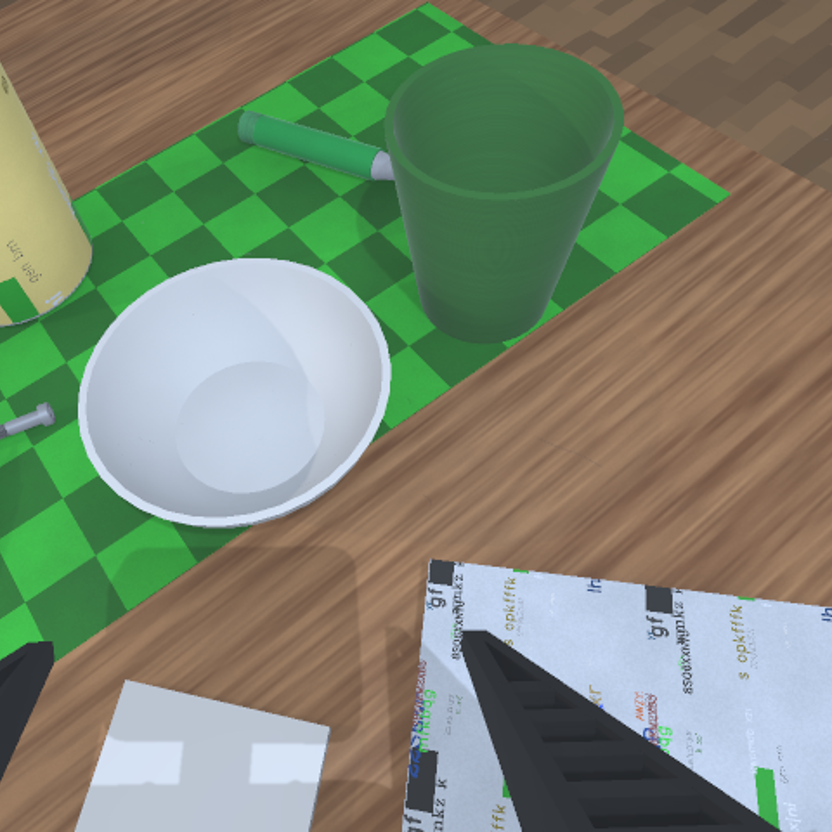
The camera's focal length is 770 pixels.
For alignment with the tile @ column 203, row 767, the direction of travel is left.
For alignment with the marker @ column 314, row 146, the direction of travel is right.
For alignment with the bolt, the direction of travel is left.
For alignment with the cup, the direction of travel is right.
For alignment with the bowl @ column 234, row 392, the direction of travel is left.
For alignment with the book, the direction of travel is right.
